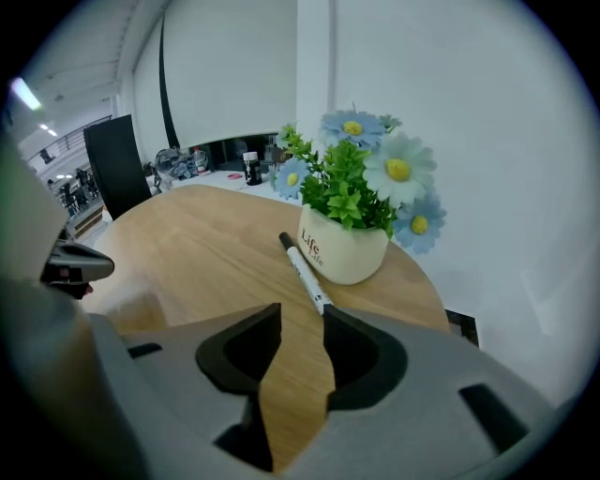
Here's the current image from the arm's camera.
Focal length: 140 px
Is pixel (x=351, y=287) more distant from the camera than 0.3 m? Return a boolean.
False

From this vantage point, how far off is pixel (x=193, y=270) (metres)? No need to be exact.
0.18 m

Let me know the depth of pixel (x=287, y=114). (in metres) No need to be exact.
0.45 m

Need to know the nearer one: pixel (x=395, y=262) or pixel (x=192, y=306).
Pixel (x=192, y=306)

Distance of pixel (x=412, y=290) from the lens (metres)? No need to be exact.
0.16 m

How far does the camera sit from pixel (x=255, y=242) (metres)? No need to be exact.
0.23 m

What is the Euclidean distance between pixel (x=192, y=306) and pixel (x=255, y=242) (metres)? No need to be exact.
0.13 m

